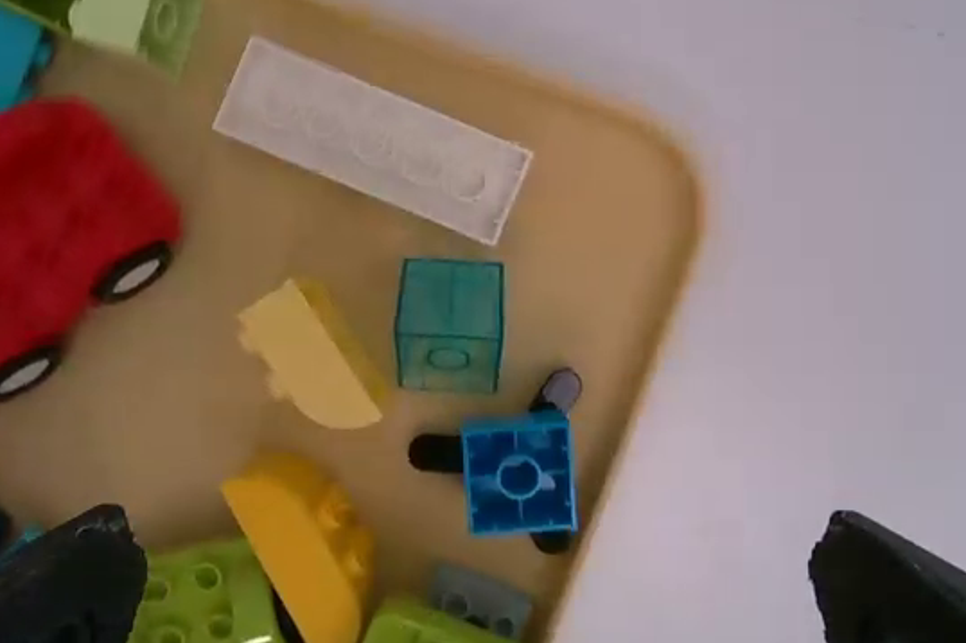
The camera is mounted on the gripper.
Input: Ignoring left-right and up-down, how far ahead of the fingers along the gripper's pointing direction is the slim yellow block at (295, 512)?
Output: 3.4 inches
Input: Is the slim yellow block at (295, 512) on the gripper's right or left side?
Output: Left
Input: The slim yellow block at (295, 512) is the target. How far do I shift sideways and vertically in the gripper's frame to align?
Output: Left by 2.1 inches and down by 3.0 inches
